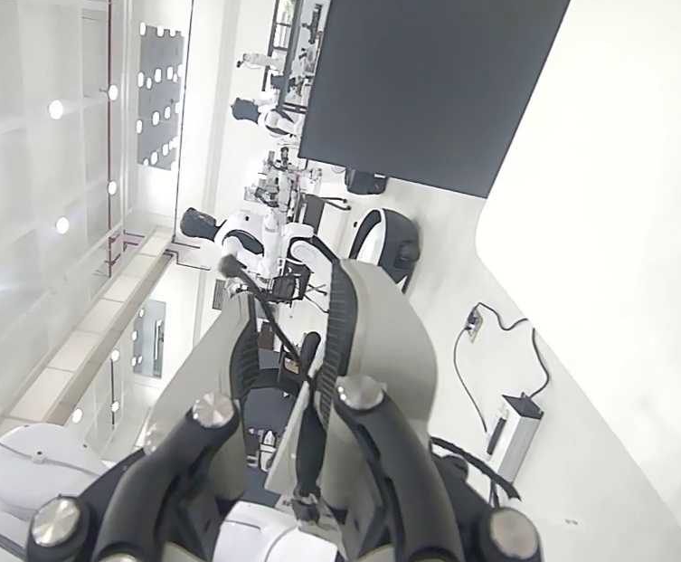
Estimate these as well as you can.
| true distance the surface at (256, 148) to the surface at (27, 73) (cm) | 311 |
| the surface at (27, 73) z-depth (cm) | 457 |
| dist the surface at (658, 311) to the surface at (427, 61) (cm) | 135 |
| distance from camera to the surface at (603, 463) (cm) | 122 |
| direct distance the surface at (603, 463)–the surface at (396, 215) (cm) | 192 |
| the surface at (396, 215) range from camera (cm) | 288 |
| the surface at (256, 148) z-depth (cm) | 643 |
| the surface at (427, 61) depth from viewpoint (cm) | 147 |
